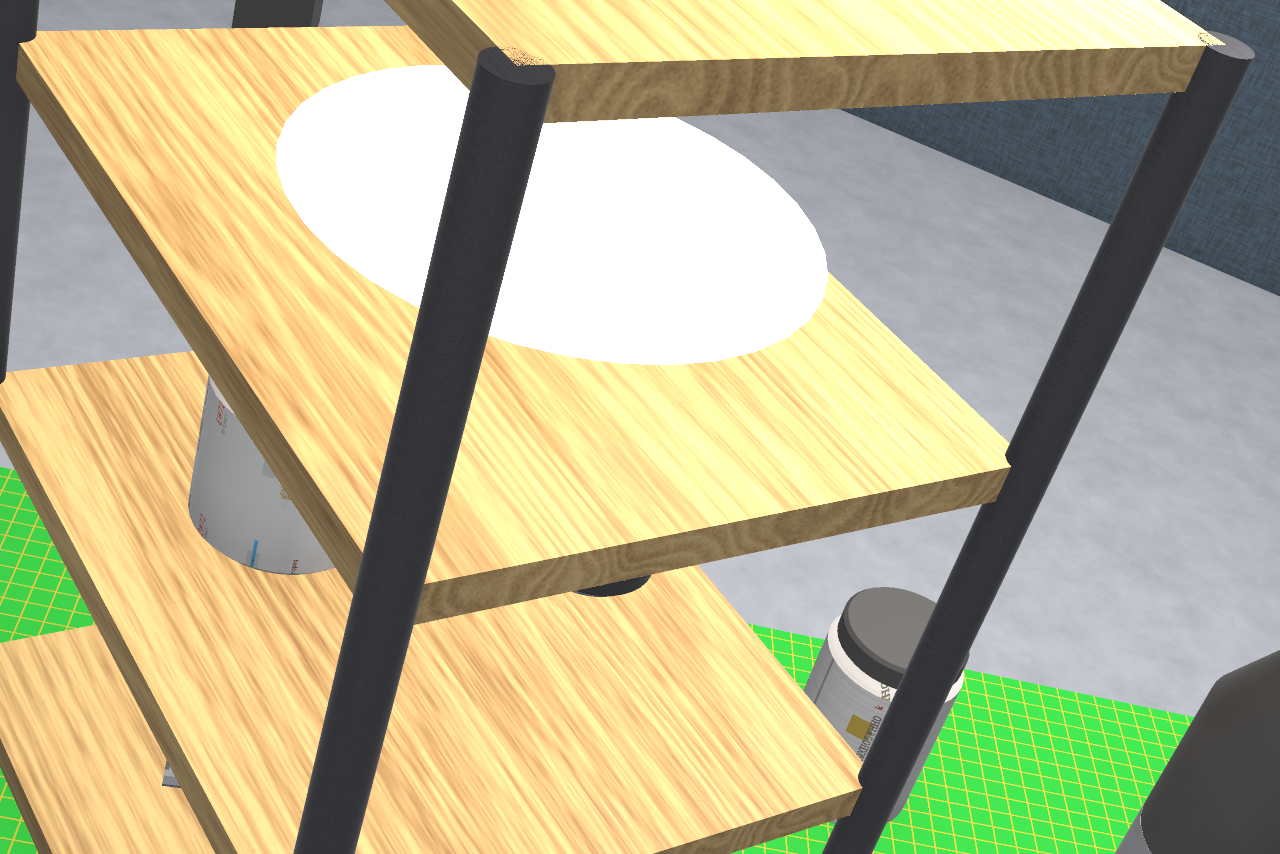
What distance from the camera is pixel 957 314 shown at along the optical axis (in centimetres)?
299.7

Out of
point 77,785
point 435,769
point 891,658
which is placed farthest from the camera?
point 891,658

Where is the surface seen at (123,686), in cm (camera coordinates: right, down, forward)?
(-27.1, 13.6, 100.9)

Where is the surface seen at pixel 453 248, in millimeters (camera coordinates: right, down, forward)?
(-49, -47, 504)

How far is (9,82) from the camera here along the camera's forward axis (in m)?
0.806

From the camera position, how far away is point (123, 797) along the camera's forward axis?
37.39 inches

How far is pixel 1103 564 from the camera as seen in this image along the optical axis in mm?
2541

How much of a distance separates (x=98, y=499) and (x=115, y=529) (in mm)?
21

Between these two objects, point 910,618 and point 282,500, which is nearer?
point 282,500

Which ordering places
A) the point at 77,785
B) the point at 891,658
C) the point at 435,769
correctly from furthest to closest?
the point at 891,658
the point at 77,785
the point at 435,769

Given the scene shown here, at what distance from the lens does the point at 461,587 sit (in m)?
0.600

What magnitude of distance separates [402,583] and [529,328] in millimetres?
164

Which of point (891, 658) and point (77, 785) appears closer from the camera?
point (77, 785)

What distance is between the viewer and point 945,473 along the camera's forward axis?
0.716 meters

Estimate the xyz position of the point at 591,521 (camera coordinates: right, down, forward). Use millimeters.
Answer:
(-16, 31, 636)

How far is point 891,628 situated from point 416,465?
54.9 centimetres

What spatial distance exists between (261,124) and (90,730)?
35.6 cm

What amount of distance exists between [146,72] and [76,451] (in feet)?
0.593

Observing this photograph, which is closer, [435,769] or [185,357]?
[435,769]

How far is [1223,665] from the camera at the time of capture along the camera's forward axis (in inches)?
95.59

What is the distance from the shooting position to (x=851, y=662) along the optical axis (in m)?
1.038

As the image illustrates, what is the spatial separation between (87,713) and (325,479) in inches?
17.02

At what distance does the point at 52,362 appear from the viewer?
2.307m
